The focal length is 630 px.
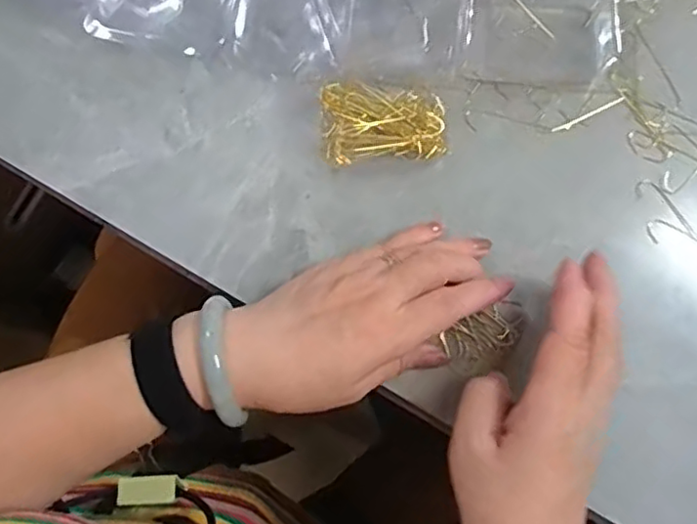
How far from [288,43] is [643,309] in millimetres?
267

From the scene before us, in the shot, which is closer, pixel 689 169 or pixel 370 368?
pixel 370 368

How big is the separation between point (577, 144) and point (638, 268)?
0.083 metres

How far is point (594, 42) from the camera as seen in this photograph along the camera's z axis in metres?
0.399

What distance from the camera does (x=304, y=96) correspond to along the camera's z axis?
39.3cm

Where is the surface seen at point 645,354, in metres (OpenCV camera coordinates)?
(0.169, 0.053, 0.362)

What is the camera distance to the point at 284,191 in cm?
38.3

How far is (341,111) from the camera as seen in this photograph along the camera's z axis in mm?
378

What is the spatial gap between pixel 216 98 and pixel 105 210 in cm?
9.7

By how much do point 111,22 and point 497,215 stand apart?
10.66 inches

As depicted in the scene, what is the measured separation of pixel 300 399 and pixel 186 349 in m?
0.062

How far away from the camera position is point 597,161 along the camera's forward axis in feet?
1.261

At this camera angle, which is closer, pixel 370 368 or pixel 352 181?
pixel 370 368

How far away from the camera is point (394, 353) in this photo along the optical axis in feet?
1.064

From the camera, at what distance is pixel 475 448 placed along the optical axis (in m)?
0.296

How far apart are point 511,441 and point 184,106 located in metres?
0.274

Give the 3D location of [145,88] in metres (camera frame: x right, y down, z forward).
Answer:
(-0.128, -0.109, 0.401)

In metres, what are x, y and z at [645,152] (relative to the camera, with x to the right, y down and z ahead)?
(0.180, -0.066, 0.385)

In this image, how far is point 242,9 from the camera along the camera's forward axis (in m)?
0.405

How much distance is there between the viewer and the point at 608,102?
15.42 inches
